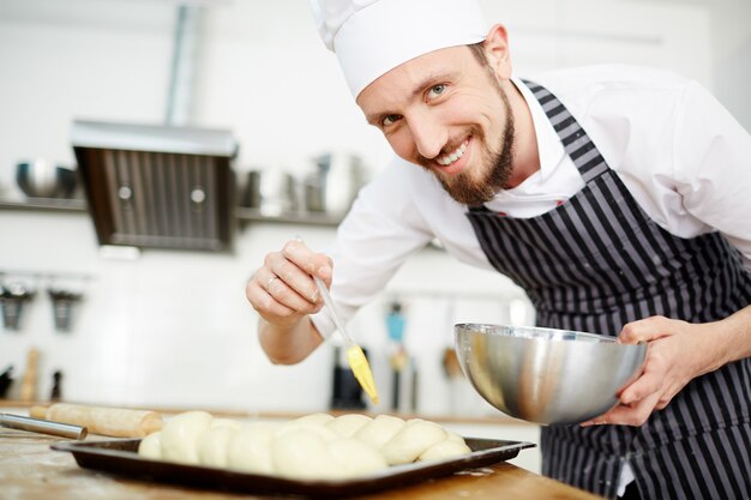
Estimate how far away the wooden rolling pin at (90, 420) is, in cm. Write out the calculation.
Endpoints: (29, 414), (162, 425)
Real size ~ 23.7 cm
Size in the image = sqrt((162 - 29)**2 + (425 - 414)**2) = 133 px
Focal length ~ 600 px
Distance = focal length * real size / size in the image = 600 * 23.7 / 133 = 106.9 cm
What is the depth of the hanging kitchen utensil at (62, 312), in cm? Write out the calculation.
Endpoints: (64, 289), (64, 332)
Real size ~ 20.3 cm
Size in the image = 332 - 289 = 43 px
Distance = focal length * real size / size in the image = 600 * 20.3 / 43 = 283.3 cm
